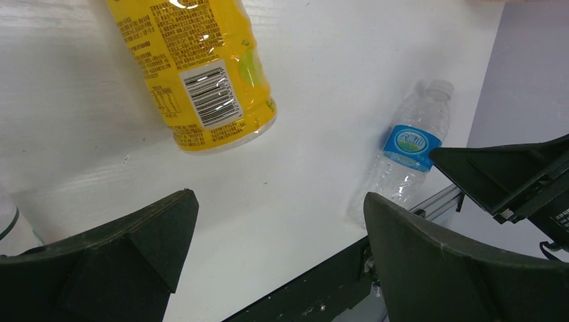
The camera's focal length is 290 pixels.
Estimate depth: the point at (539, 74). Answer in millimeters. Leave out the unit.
552
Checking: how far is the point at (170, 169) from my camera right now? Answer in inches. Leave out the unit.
8.5
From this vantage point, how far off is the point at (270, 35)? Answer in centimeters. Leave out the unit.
23.5
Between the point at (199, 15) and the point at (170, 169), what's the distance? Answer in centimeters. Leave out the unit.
11.9
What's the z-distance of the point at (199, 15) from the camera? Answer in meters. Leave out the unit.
0.134
